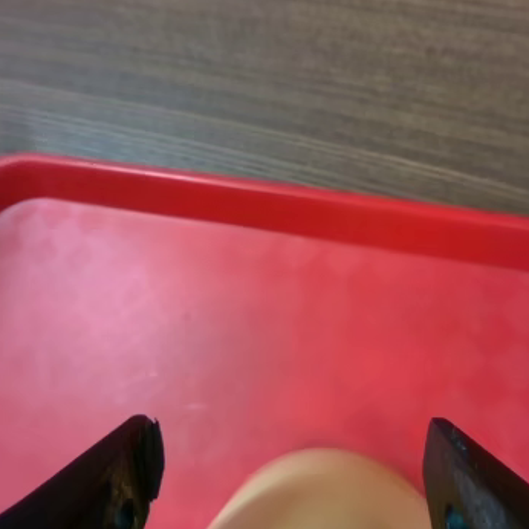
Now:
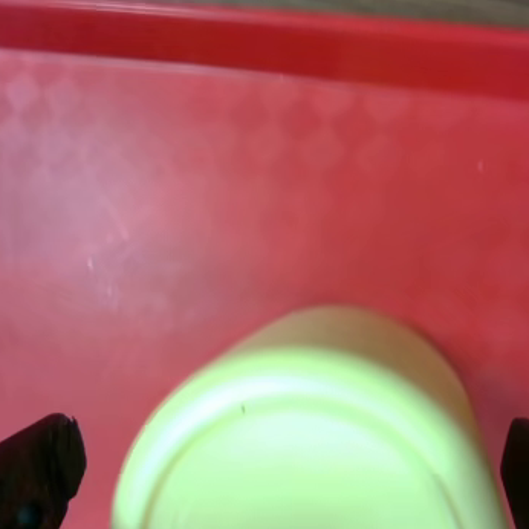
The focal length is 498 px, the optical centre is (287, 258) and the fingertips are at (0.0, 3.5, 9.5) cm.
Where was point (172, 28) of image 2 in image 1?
[202, 193]
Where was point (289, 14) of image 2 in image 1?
[306, 188]
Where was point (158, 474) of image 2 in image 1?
out of view
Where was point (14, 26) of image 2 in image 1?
[66, 182]
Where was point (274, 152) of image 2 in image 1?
[291, 302]
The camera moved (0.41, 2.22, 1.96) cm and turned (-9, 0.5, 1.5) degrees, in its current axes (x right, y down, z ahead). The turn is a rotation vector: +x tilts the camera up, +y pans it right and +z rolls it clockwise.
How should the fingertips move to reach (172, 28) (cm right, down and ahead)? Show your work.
In image 1: (202, 193)
Lens distortion: small
Corrected for the turn = (202, 193) rotated by (9, -0.5, -1.5) degrees = (192, 113)
Shift in y = 113 - 28 = 85 px
Pixels from centre = 113 - 258 = -145 px
Depth = (focal length * move down - pixels from centre * move ahead) / shift = (498 * 2.22 - (-145) * 1.96) / 85 = (1105.56 - (-284.2)) / 85 = 1389.76 / 85 = 16.4 cm
Right of the camera = (x - centre x) * depth / focal length = (172 - 287) * 16.4 / 498 = -3.8 cm
Down from the camera = (y - centre y) * depth / focal length = (28 - 258) * 16.4 / 498 = -7.6 cm
Offset = (right, down, depth) - fingertips = (-3.8, -7.6, 16.4) - (0.0, 3.5, 9.5) = (-3.8, -11.1, 6.9) cm
Between the fingers? no
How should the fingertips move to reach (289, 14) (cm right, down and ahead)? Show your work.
In image 1: (306, 188)
Lens distortion: small
Corrected for the turn = (306, 188) rotated by (9, -0.5, -1.5) degrees = (299, 105)
Shift in y = 105 - 14 = 91 px
Pixels from centre = 105 - 258 = -153 px
Depth = (focal length * move down - pixels from centre * move ahead) / shift = (498 * 2.22 - (-153) * 1.96) / 91 = (1105.56 - (-299.88)) / 91 = 1405.44 / 91 = 15.4 cm
Right of the camera = (x - centre x) * depth / focal length = (289 - 287) * 15.4 / 498 = 0.1 cm
Down from the camera = (y - centre y) * depth / focal length = (14 - 258) * 15.4 / 498 = -7.5 cm
Offset = (right, down, depth) - fingertips = (0.1, -7.5, 15.4) - (0.0, 3.5, 9.5) = (0.1, -11.0, 5.9) cm
Between the fingers? no
